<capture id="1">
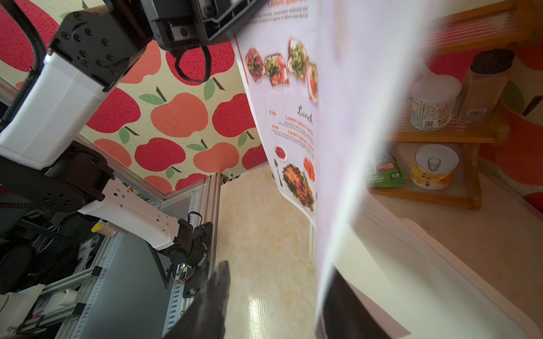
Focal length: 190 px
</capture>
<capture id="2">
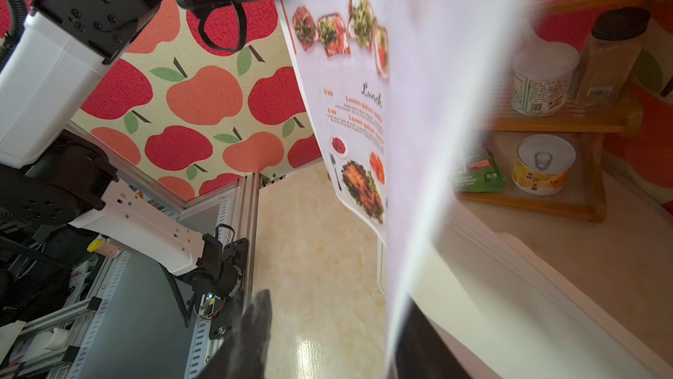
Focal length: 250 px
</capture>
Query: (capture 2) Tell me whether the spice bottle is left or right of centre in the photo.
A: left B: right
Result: B
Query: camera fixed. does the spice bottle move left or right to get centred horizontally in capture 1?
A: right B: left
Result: B
